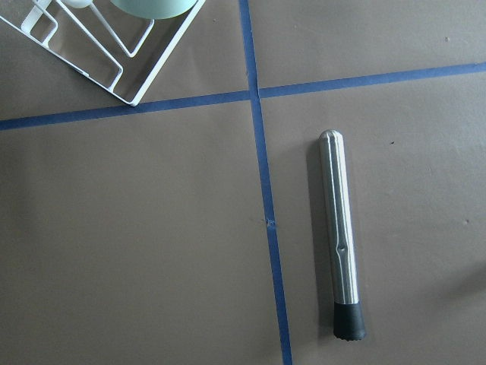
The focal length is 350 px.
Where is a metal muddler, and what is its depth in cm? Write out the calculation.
Pixel: (348, 315)
Edges: (334, 130), (350, 339)
Span in the image = √((350 − 334)² + (339 − 130)²) = 210 px
True span ≈ 20.8 cm
Depth = focal length × true span ÷ span in the image = 350 × 20.8 ÷ 210 = 34.7 cm
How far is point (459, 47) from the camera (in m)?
0.36
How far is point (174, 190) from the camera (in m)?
0.36
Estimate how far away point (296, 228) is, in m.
0.36
